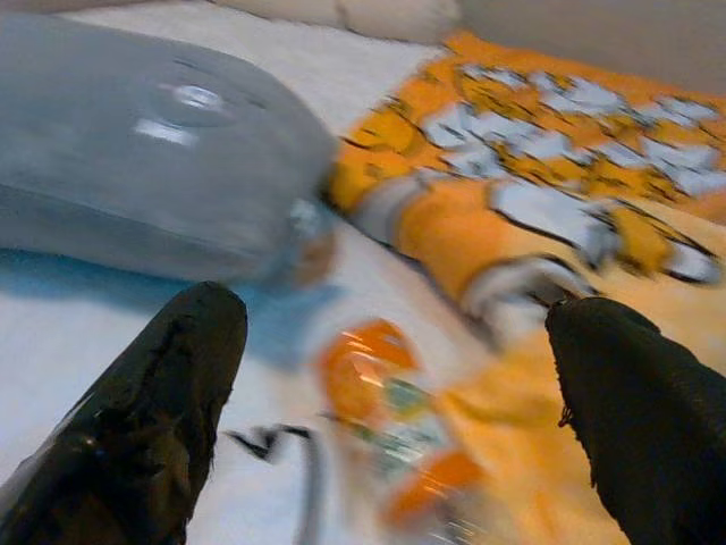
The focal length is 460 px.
- Where along the depth axis is point x=478, y=495, counting from the camera?
- Roughly 21.5 centimetres
- Is a blurred orange wrapper in the frame? True or false?
- True
